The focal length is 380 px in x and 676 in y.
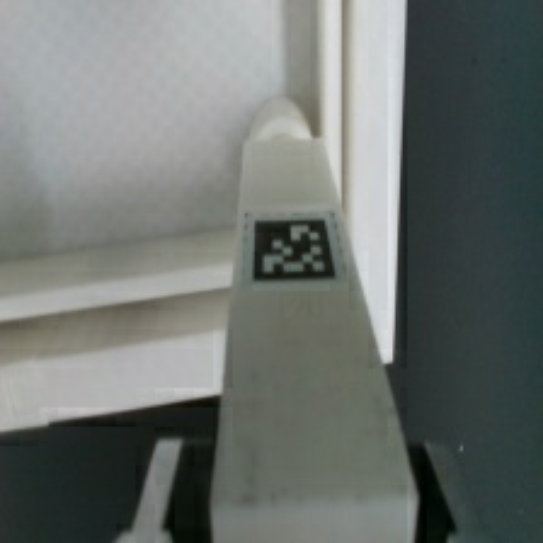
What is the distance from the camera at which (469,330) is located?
22.0 centimetres

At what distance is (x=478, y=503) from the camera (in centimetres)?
25.1

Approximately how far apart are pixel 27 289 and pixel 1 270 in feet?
0.085

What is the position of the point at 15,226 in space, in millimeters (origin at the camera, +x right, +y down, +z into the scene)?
(-130, -11, 192)

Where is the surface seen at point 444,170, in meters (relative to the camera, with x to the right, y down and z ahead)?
(0.087, -0.028, 0.197)

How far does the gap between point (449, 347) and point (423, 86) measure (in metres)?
0.089

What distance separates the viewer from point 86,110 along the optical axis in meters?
0.180

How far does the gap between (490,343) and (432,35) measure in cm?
10.8

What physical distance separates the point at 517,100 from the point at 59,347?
0.768ft

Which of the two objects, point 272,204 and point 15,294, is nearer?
point 272,204

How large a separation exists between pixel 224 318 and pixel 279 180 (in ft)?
0.253

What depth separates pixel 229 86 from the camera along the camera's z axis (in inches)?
7.08

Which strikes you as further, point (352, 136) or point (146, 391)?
point (146, 391)

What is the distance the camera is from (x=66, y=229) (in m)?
0.193

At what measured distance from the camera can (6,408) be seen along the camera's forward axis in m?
0.188

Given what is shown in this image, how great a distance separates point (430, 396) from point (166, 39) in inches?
7.23

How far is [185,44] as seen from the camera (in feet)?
0.575

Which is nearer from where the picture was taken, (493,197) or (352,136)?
(352,136)

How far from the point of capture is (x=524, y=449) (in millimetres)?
242

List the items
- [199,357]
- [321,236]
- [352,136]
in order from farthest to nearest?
1. [199,357]
2. [352,136]
3. [321,236]

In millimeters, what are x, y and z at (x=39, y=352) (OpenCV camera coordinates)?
(-113, 23, 184)

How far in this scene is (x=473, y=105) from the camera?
190 millimetres

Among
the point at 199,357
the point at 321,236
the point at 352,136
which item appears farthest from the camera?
the point at 199,357
